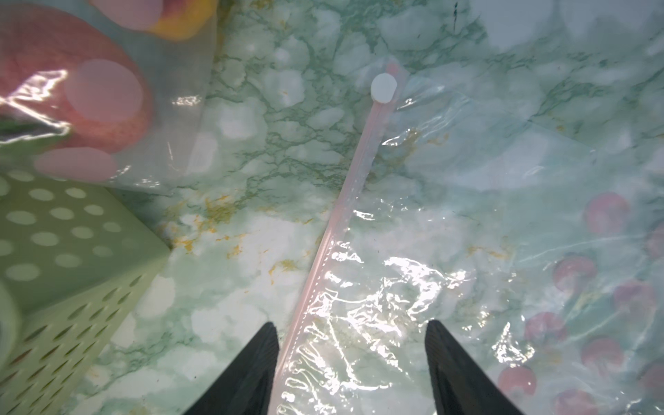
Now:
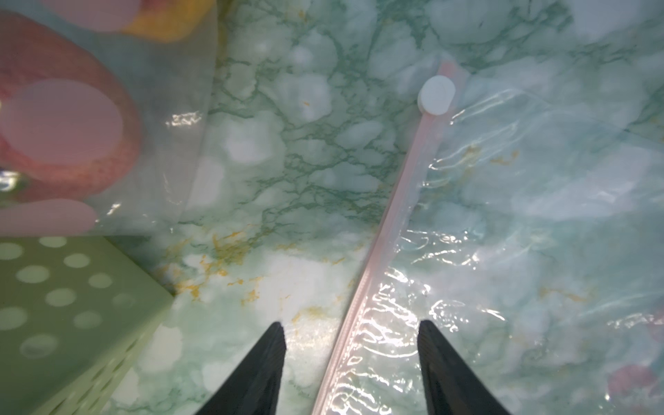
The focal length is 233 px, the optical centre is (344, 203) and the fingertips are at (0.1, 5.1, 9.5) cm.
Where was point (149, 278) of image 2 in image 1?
[151, 233]
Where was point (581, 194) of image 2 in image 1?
[498, 170]
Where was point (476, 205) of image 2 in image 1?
[417, 177]
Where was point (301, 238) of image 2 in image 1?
[278, 201]
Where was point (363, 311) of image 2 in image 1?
[326, 264]
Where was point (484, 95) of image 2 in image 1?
[421, 90]
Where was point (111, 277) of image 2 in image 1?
[121, 226]
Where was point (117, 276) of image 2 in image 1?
[125, 226]
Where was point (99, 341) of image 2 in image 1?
[111, 268]
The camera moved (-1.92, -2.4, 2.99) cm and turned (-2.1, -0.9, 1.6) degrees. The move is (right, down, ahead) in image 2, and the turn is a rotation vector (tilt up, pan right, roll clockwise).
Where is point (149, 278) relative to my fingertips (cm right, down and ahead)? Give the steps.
Same point in image 1: (151, 233)
Lens distortion: small
With the camera's turn undone = (151, 233) rotated by (2.1, 0.9, -1.6) degrees = (159, 229)
Parallax in y = 229 - 278 = -49 px
Pixels from centre = 229 - 203 = 26 px
Depth = (focal length · move down - pixels from centre · move ahead) / parallax = (233 · (-2.4) - 26 · 2.99) / (-49) = (-559.2 - 77.74) / (-49) = -636.94 / (-49) = 13.0 cm
Right of the camera ≈ -11.0 cm
Down from the camera ≈ 4.0 cm
Offset = (right, down, depth) - fingertips = (-11.0, 4.0, 13.0) - (0.1, 5.1, 9.5) = (-11.1, -1.1, 3.5) cm
If I closed now, would that point be between the fingertips? no
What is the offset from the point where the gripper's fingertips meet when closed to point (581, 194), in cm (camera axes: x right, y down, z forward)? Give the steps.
Same point in image 1: (498, 170)
Lens distortion: small
With the camera's turn undone = (498, 170) rotated by (2.1, 0.9, -1.6) degrees = (503, 156)
Parallax in x = 503 - 581 = -78 px
Pixels from centre = 503 - 344 = 159 px
Depth = (focal length · move right - pixels from centre · move ahead) / parallax = (233 · (-1.92) - 159 · 2.99) / (-78) = (-447.36 - 475.41) / (-78) = -922.77 / (-78) = 11.8 cm
Right of the camera = (x - centre x) · depth / focal length = (581 - 344) · 11.8 / 233 = 12.0 cm
Down from the camera = (y - centre y) · depth / focal length = (194 - 203) · 11.8 / 233 = -0.5 cm
Offset = (right, down, depth) - fingertips = (12.0, -0.5, 11.8) - (0.1, 5.1, 9.5) = (11.9, -5.6, 2.3) cm
If I closed now, would that point be between the fingertips? no
